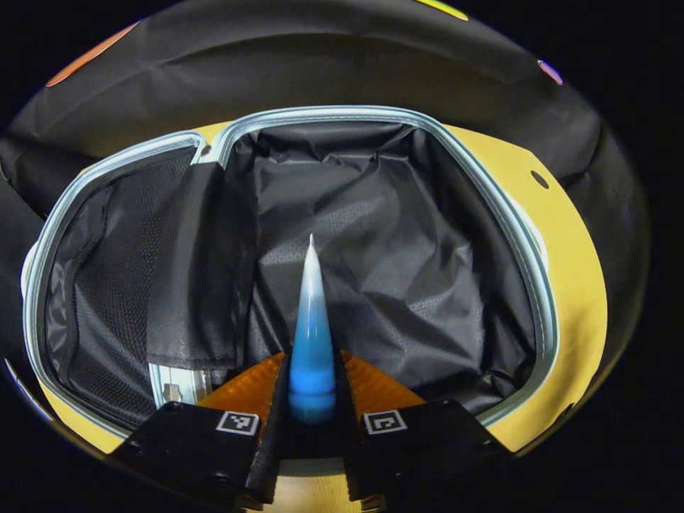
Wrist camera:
What's the camera depth reading for the spot at [307, 372]?
(A) 4 in
(B) 2 in
(C) 3 in
(D) 6 in

A

Tell me the distance from the viewpoint to the spot at [484, 204]. No need to be exact.

7 in

What is the distance between the camera and the open suitcase seen at [506, 214]?
(A) 6 in
(B) 13 in

A

